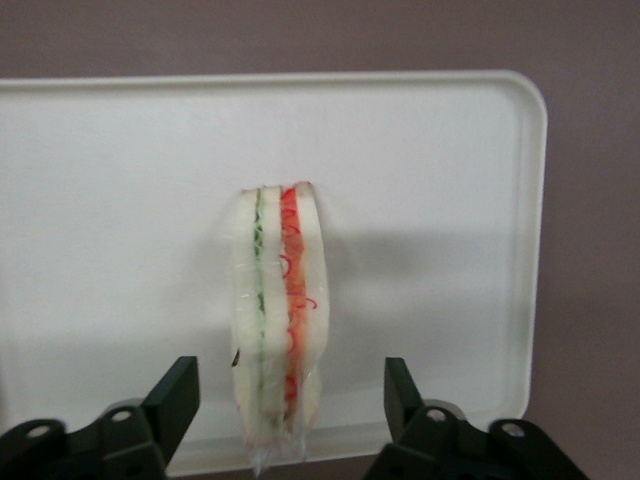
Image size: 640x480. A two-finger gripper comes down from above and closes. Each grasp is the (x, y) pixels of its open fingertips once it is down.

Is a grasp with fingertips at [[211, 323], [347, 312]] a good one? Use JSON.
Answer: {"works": true}

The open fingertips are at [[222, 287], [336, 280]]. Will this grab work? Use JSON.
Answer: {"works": true}

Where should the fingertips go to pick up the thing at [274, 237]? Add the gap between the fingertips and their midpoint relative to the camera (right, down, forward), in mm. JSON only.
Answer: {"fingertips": [[215, 315], [343, 311]], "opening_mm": 74, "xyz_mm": [-25, 40, 226]}

